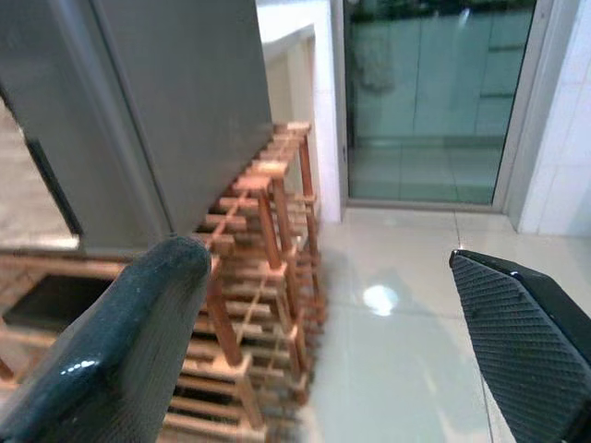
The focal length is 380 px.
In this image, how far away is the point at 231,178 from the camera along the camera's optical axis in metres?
0.578

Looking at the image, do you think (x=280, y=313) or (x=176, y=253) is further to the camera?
(x=280, y=313)

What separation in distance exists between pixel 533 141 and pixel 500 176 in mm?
171

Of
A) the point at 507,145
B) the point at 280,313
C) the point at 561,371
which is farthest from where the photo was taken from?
the point at 507,145

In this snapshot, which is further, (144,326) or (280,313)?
(280,313)

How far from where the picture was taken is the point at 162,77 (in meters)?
0.402

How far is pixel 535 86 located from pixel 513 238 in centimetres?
49.1

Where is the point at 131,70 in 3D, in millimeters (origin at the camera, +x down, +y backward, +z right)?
(-144, -357, -159)

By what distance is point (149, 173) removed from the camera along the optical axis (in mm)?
392

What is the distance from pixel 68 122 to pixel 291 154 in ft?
1.297

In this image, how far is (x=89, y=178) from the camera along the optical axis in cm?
37.9

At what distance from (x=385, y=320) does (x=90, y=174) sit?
2.889 feet

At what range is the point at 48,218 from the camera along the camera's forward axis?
416mm

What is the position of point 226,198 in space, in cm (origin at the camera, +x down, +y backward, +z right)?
(-3.4, -54.7, -10.4)

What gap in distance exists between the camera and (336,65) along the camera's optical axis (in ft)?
3.801

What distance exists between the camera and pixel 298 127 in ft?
2.568

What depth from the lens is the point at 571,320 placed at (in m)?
0.065

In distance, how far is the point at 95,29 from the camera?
12.50 inches

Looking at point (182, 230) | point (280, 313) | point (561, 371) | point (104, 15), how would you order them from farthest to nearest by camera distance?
point (280, 313) → point (182, 230) → point (104, 15) → point (561, 371)

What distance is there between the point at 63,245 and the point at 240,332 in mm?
265

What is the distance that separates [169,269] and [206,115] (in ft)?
1.492

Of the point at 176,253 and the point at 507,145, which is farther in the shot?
the point at 507,145

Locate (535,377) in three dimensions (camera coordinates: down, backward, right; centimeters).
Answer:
(2.9, -6.9, 4.4)
